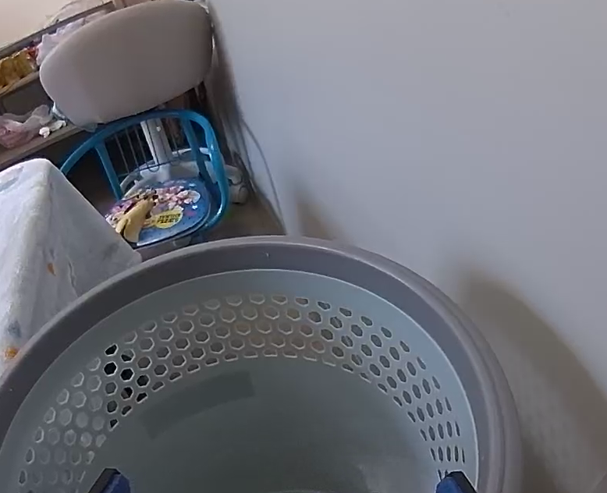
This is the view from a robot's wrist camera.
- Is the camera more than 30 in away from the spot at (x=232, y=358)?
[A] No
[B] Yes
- A
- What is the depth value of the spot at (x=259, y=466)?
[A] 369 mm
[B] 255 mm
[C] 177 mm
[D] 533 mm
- A
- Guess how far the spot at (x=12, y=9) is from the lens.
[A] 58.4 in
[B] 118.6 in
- A
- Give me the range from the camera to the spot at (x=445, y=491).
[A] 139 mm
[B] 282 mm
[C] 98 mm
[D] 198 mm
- C
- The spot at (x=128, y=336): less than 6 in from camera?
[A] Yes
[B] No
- B
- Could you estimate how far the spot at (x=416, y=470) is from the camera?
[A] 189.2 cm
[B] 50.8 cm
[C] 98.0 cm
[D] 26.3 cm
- D
